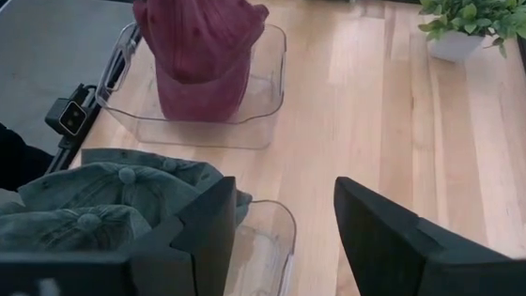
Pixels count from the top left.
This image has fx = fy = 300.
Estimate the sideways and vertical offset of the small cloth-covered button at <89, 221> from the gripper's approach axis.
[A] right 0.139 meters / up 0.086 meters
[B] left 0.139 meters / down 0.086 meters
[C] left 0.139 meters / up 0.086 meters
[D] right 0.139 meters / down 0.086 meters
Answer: B
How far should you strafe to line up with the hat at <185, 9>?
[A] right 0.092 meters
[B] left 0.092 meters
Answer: B
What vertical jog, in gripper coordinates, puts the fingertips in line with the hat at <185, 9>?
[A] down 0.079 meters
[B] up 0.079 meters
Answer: B
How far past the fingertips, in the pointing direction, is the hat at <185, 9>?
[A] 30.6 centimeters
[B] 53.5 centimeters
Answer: A
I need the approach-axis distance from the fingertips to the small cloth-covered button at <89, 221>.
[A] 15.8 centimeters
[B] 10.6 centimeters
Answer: B
